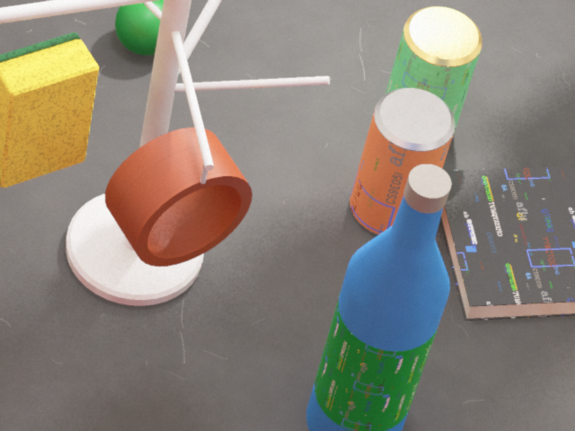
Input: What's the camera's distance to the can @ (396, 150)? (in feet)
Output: 6.3
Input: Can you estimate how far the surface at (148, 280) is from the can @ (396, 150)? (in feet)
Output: 0.7
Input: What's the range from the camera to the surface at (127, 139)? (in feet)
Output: 6.7
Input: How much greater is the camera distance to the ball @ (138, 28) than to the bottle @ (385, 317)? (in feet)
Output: 1.1
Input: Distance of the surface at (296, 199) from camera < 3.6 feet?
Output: No
